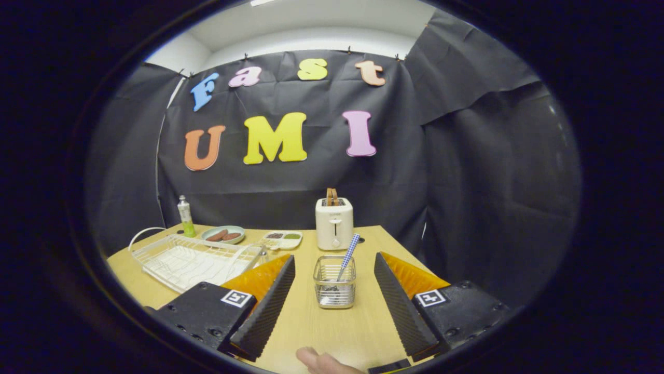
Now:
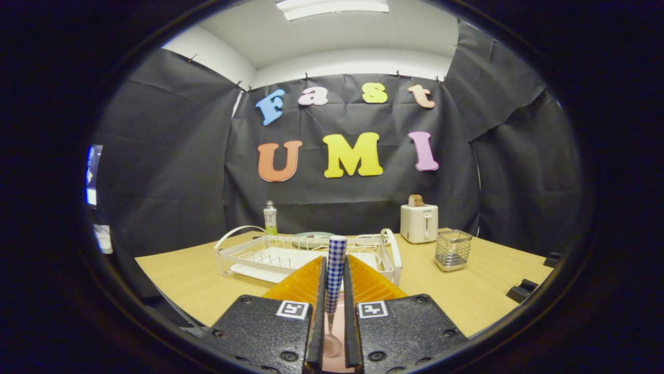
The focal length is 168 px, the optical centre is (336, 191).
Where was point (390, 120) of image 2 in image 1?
[325, 99]
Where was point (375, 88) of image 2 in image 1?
[315, 64]
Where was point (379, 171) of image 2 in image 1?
[303, 156]
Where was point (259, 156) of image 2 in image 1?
[185, 144]
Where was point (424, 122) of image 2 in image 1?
[367, 101]
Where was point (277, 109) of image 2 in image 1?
[208, 93]
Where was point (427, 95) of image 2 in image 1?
[378, 72]
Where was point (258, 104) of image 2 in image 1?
[193, 89]
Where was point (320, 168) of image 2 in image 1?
[240, 154]
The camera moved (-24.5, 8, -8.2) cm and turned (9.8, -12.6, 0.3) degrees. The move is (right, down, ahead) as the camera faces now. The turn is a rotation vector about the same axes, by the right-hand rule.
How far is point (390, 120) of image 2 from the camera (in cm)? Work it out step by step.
In image 1: (325, 99)
Lens distortion: too large to triangulate
Estimated depth: about 97.8 cm
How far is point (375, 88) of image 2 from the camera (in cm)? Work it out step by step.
In image 1: (315, 64)
Lens distortion: too large to triangulate
Estimated depth: about 102.3 cm
